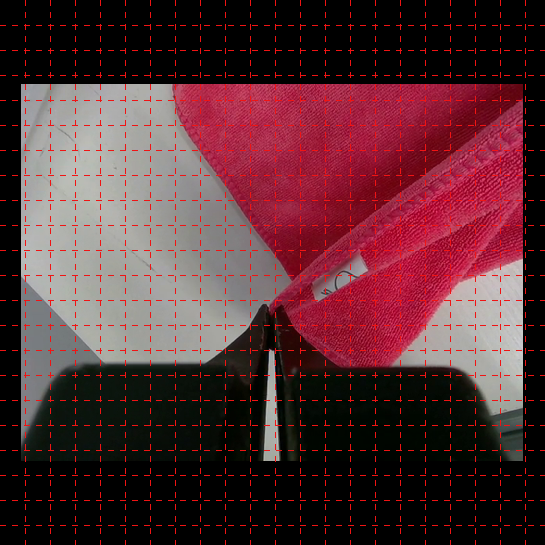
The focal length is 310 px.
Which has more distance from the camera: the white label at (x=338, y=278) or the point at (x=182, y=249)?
the point at (x=182, y=249)
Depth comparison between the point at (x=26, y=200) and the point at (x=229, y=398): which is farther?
the point at (x=26, y=200)
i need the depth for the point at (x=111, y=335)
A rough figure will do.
26cm
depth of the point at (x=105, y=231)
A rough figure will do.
22cm
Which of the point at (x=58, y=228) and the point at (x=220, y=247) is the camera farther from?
the point at (x=58, y=228)
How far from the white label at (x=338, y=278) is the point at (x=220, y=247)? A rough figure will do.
9cm
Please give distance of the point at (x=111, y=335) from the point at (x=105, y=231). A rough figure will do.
10cm
